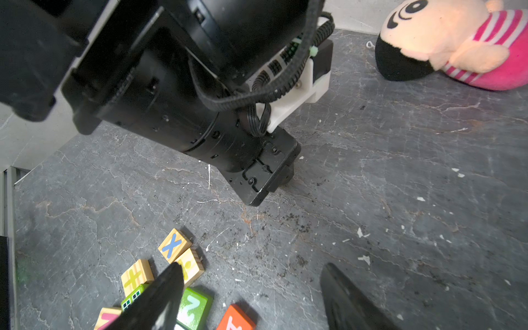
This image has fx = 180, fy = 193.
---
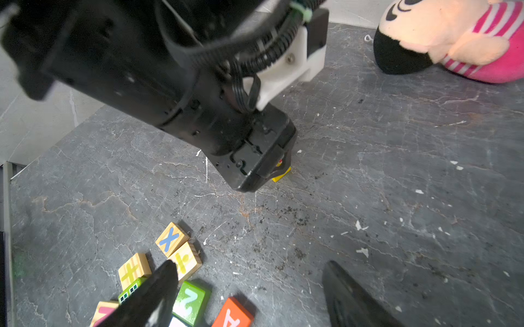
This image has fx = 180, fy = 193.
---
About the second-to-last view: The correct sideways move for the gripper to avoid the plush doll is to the left.
